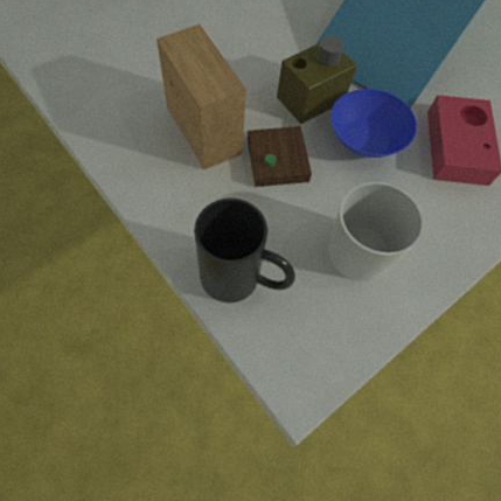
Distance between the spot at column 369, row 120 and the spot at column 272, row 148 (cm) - 15 centimeters
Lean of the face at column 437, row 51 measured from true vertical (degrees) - 60°
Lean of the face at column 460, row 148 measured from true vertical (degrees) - 90°
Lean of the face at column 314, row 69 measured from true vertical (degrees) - 89°
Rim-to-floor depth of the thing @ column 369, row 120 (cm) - 3 centimeters
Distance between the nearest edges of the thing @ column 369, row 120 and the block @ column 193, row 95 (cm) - 11 centimeters
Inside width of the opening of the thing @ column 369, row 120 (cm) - 10 centimeters
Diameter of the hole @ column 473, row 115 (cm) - 3 centimeters
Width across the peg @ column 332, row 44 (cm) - 3 centimeters
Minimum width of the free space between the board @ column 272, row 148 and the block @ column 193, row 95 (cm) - 1 centimeter
